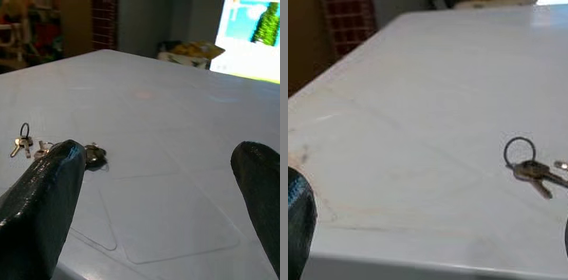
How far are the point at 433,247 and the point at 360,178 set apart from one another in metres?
0.121

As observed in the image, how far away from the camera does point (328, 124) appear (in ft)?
1.650

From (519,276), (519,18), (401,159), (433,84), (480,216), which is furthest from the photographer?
(519,18)

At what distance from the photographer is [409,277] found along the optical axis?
0.913ft

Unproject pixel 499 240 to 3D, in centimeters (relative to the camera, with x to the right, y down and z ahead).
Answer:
(4.7, 6.6, 27.9)

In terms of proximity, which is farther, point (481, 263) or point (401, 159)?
point (401, 159)

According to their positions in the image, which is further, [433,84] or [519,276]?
[433,84]

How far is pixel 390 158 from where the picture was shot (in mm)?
405

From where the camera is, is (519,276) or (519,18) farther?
(519,18)

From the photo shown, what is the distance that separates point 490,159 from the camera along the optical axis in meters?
0.376

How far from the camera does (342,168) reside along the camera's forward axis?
15.79 inches

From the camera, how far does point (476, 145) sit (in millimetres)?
403

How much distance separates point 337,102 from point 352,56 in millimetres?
240

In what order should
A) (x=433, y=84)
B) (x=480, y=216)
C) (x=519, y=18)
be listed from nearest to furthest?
(x=480, y=216)
(x=433, y=84)
(x=519, y=18)

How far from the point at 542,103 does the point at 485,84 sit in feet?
0.331

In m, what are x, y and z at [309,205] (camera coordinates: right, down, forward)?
(-0.028, 0.015, 0.100)

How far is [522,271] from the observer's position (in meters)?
0.252

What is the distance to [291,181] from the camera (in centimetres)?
9.3

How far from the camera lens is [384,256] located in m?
0.280

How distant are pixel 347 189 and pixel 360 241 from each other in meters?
0.077

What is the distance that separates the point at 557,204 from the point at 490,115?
17.3cm

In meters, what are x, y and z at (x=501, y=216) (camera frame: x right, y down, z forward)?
(0.051, 0.053, 0.302)

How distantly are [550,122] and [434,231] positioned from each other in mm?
187
